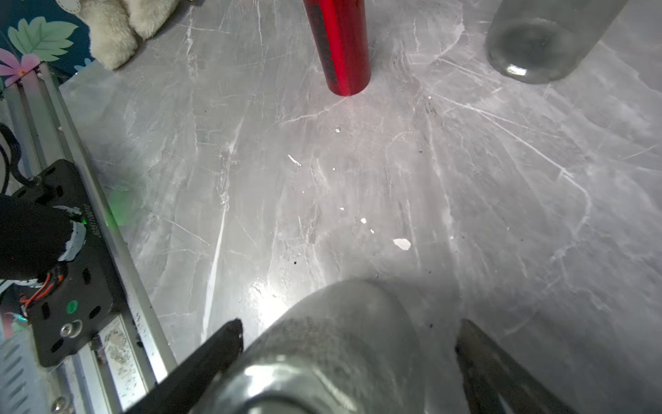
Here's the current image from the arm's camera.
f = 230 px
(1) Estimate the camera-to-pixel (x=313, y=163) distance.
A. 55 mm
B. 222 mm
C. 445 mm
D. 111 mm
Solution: B.
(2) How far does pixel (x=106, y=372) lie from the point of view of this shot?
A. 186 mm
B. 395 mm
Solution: A.
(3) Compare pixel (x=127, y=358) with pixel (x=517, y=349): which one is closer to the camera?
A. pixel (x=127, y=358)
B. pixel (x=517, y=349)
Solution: B.
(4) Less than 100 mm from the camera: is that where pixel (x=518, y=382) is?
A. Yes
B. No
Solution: A.
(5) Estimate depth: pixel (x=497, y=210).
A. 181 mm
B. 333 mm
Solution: A.
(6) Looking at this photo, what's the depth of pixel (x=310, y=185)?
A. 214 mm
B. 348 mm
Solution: A.
